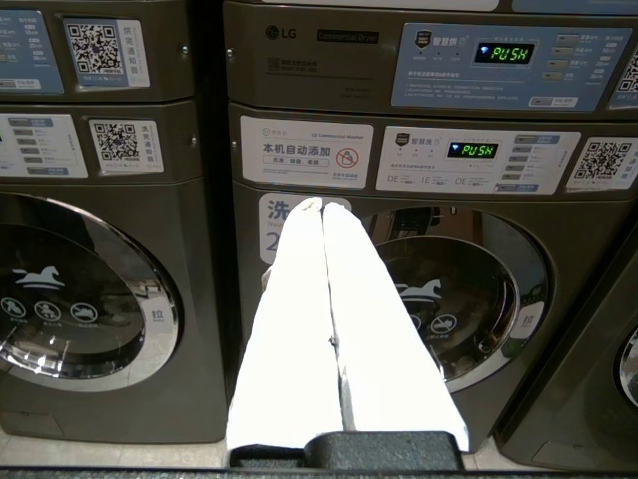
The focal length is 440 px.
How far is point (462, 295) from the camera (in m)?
0.867
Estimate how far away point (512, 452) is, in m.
1.230
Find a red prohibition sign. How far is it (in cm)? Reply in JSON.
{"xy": [347, 155], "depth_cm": 66.6}
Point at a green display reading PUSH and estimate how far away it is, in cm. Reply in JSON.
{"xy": [462, 150], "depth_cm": 64.7}
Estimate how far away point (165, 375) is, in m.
1.075
